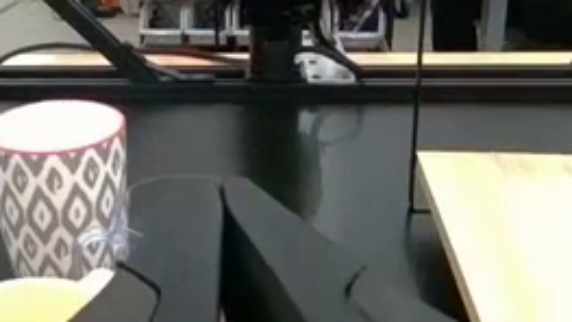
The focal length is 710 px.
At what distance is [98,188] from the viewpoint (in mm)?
318

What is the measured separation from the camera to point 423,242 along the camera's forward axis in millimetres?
466

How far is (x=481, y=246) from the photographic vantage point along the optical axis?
392 millimetres

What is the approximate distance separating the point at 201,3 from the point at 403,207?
1298 mm

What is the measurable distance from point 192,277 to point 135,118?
570 mm

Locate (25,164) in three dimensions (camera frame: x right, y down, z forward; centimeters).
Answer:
(-11.4, 0.2, 30.5)

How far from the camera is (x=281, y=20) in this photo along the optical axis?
2.107ft

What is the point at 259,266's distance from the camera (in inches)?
3.27

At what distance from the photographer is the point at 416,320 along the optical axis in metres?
0.070

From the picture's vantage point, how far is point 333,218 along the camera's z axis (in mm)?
486

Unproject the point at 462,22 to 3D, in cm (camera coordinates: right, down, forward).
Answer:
(48.3, -39.1, 211.5)

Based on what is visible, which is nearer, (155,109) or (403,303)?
(403,303)

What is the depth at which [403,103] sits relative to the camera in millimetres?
672

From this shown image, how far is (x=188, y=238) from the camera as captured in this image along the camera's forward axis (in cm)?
8.5

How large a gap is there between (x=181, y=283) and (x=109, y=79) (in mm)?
631

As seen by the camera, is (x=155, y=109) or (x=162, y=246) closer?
(x=162, y=246)

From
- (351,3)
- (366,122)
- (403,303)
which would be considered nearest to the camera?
(403,303)

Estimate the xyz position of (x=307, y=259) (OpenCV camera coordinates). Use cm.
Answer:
(0.2, 1.1, 8.2)

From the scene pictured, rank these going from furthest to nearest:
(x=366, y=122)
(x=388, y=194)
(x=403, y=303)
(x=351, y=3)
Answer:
1. (x=351, y=3)
2. (x=366, y=122)
3. (x=388, y=194)
4. (x=403, y=303)

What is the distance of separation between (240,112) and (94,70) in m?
0.158

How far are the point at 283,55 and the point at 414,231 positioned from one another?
0.244m

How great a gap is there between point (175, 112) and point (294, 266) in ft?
1.897

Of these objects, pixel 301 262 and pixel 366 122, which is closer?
pixel 301 262
